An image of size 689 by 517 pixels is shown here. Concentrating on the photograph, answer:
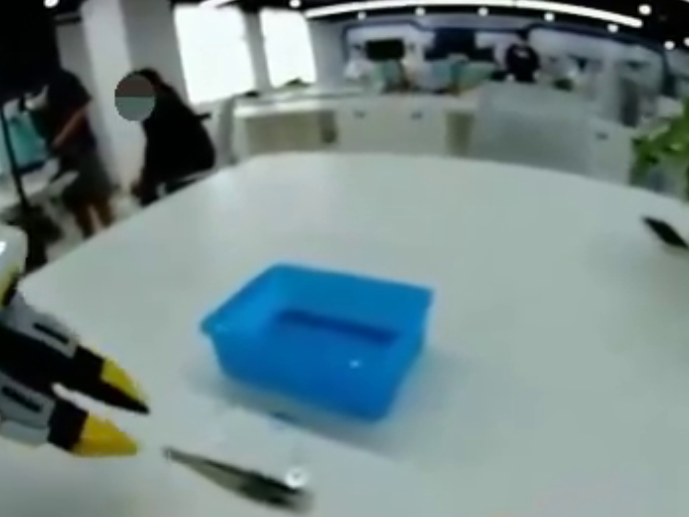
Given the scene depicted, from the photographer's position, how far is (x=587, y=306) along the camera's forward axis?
16.58 inches

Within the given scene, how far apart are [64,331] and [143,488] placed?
0.419 feet

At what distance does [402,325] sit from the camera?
1.251 ft

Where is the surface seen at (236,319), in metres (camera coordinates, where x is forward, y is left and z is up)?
(0.373, 0.099, -0.055)

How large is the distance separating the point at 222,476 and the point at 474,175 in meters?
0.816

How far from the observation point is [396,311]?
0.382 m

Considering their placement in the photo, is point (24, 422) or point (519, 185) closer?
point (24, 422)

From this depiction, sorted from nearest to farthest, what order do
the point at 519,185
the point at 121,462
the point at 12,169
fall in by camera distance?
1. the point at 121,462
2. the point at 519,185
3. the point at 12,169

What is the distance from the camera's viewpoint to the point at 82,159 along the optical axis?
2.194m

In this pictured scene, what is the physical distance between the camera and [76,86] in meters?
1.995

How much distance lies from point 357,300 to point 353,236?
0.757 ft

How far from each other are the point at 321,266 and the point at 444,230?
205 millimetres

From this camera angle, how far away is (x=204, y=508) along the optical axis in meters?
0.231

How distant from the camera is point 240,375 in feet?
1.143

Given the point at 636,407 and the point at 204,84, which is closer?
the point at 636,407

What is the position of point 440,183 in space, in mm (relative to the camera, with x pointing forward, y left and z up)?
(842, -197, 158)

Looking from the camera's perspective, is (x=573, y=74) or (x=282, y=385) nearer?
(x=282, y=385)

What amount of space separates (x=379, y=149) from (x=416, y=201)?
6.744 ft

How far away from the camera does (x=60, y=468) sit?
0.835 ft

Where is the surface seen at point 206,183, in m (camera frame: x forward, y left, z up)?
(1.023, 0.344, 0.201)

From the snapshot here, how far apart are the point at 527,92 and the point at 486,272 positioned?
1.273 meters

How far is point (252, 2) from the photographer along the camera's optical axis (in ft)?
16.269

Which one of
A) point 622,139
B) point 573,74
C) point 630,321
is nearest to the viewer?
point 630,321
